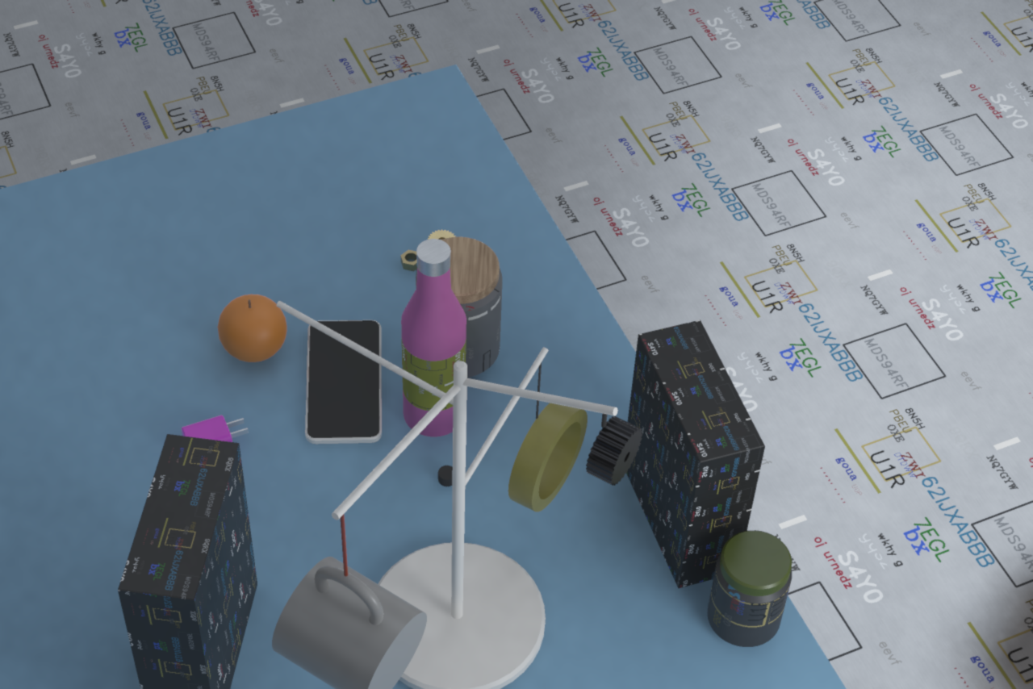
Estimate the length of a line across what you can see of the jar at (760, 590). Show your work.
Real size ≈ 6.4 cm
Edges: (714, 579), (786, 597)
Size in the image = √((786 − 714)² + (597 − 579)²) = 74 px
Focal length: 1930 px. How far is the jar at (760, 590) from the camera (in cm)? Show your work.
Depth = focal length × real size ÷ size in the image = 1930 × 6.4 ÷ 74 = 166.9 cm
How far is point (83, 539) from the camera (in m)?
1.771
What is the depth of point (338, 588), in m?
1.456
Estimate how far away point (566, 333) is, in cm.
194.9
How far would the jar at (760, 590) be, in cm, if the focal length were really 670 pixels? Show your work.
Depth = focal length × real size ÷ size in the image = 670 × 6.4 ÷ 74 = 57.9 cm
